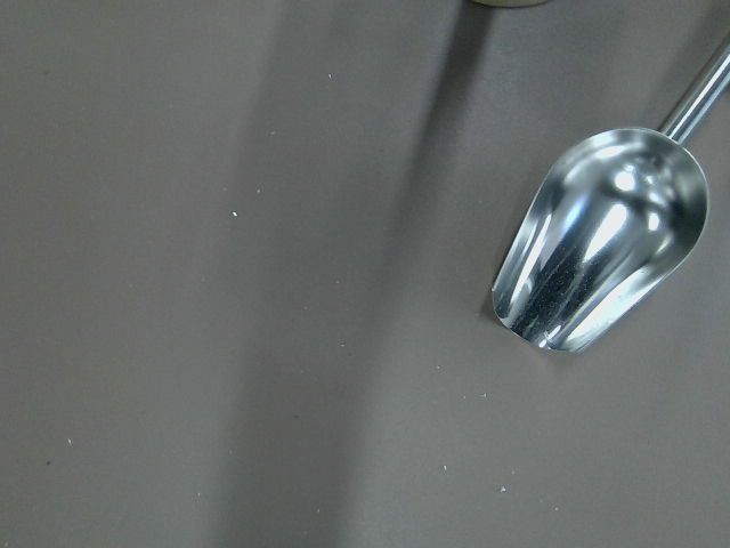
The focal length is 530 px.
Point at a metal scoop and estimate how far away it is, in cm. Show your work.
Pixel: (617, 214)
Edge pixels: (583, 141), (685, 257)
Size in pixels = √((685 − 583)² + (257 − 141)²) = 154 px
True size ≈ 9.6 cm
Depth = focal length × true size / size in pixels = 530 × 9.6 / 154 = 33.0 cm
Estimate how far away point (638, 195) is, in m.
0.330
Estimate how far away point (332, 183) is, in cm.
36.9
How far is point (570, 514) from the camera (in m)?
0.348
